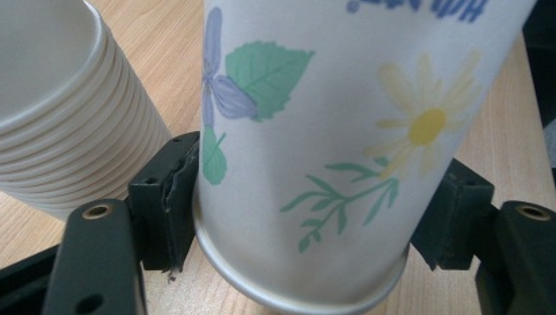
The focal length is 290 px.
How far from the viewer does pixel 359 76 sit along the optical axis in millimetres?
39

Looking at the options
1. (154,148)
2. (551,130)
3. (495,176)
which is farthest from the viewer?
(551,130)

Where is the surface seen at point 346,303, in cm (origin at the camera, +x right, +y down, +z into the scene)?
(1.6, 3.4, 6.8)

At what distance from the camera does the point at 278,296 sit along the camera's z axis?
0.07m

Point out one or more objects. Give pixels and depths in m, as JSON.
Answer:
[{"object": "cup", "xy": [317, 142], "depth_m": 0.044}]

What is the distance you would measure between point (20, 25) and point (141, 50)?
0.613 ft

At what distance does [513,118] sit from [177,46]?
0.863ft

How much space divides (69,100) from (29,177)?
3.1 centimetres

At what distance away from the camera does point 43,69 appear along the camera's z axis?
8.3 cm

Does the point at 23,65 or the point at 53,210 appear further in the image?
the point at 53,210

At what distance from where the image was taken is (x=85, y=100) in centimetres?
9.6

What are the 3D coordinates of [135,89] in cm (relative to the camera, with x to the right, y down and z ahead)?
(-6.1, -2.9, 12.5)

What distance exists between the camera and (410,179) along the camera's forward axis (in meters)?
0.05

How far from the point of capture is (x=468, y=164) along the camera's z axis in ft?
0.61

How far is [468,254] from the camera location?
68 millimetres

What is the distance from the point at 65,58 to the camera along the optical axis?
88 millimetres

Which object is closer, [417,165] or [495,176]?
[417,165]

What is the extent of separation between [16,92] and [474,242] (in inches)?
4.83
